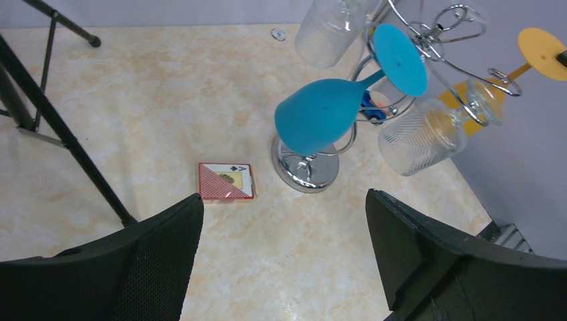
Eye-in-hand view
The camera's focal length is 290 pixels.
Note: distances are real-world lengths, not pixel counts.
(1) Distance between the point at [243, 304] and the point at [157, 252] please
Tell me briefly.
Solution: 38.3 centimeters
(2) Is the point at [464, 129] in excess of 10 centimeters from the lens? (yes/no)
Solution: Yes.
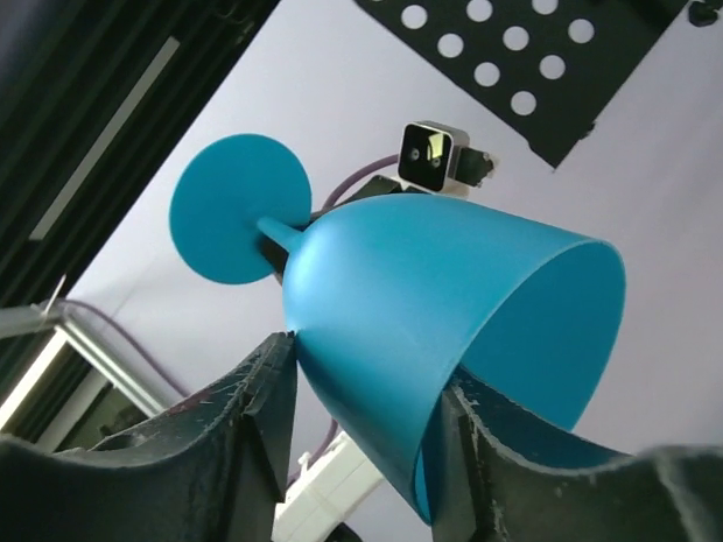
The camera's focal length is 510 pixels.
(3) Distance between the point at [119, 68] and the point at [30, 255] please
Tell me briefly.
Solution: 102.1 centimeters
(4) Is the point at [411, 326] in excess of 7 centimeters from the lens? (yes/no)
Solution: Yes.
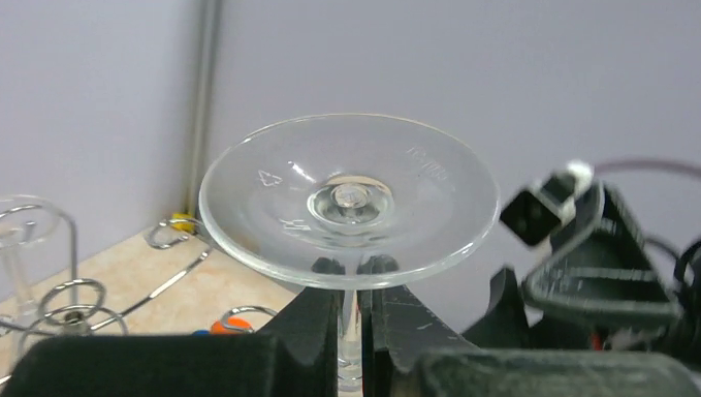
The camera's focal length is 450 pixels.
(5) Distance between the point at [336, 221] and the point at [454, 326] please
Tell me briefly.
Solution: 72.2 centimeters
(6) Is the point at [454, 326] in excess of 50 centimeters from the lens? (yes/no)
Solution: Yes.
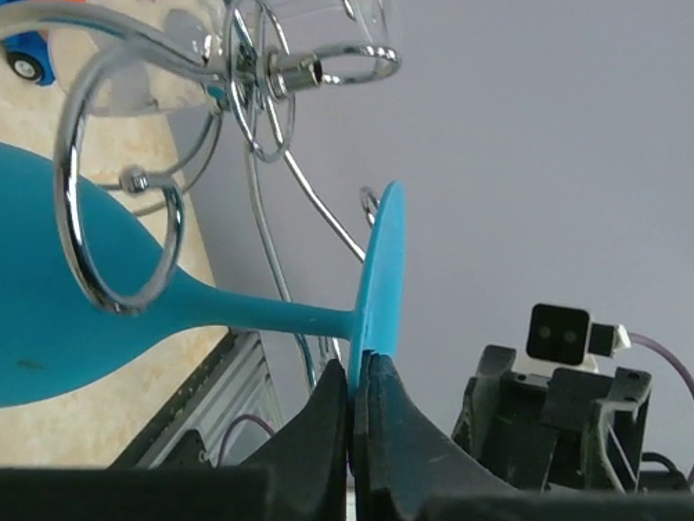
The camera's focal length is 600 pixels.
(7) Distance between the point at [561, 464] and the point at [486, 252] please
Tell me briefly.
Solution: 42.4 centimeters
(8) Is the point at [520, 316] in excess of 200 centimeters from the lens? (yes/no)
Solution: No.
